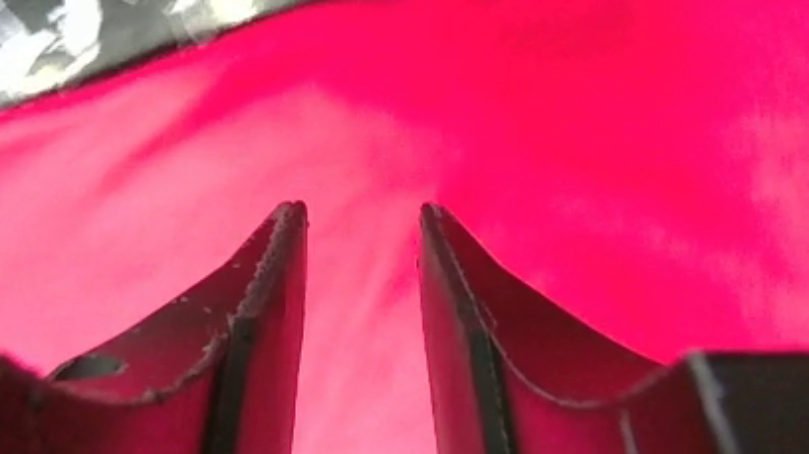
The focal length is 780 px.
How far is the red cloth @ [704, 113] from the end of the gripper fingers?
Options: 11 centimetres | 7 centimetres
7 centimetres
